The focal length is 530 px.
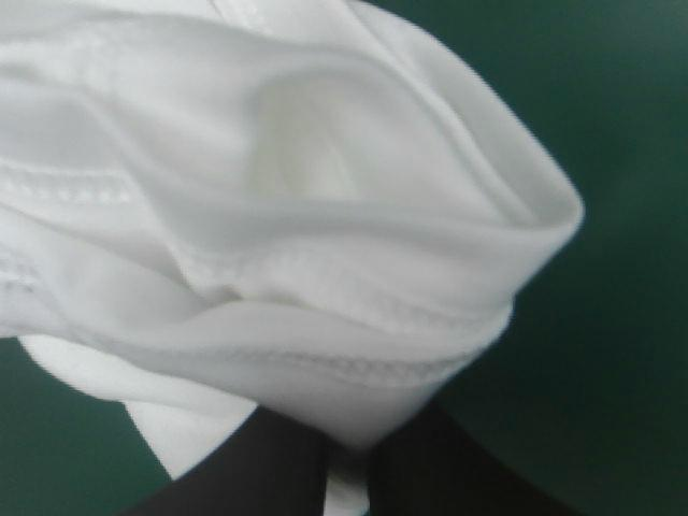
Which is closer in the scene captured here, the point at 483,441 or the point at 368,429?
the point at 368,429

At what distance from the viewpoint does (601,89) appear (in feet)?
0.286

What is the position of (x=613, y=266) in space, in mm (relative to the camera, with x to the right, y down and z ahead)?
(47, 6, 92)

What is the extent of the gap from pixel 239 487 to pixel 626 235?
7.2cm

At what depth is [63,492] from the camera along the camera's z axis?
0.199 metres

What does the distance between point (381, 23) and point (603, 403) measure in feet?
0.276

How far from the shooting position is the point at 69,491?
7.77 inches

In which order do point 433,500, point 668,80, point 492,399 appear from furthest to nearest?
point 492,399
point 668,80
point 433,500

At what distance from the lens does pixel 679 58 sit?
8.1 cm

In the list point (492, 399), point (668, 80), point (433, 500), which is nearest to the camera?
point (433, 500)

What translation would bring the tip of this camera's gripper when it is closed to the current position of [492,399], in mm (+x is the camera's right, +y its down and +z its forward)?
(29, 2, -13)

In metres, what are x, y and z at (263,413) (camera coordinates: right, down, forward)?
(-0.012, 0.028, 0.084)

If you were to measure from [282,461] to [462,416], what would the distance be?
0.180 feet

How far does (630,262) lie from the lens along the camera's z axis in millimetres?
91

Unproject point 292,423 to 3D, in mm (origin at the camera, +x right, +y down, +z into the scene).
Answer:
(-8, 29, 82)

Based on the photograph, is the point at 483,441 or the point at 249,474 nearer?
the point at 249,474

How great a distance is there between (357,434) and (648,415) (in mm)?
52

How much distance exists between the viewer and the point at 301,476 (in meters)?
0.067

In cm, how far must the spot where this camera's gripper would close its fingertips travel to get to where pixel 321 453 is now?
4.6

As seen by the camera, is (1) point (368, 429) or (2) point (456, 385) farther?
(2) point (456, 385)

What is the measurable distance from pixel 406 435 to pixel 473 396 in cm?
3.7

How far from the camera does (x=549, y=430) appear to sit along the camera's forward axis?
104 mm

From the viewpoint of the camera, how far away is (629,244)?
0.090m

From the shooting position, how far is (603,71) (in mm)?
86

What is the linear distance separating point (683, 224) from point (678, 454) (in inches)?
1.61
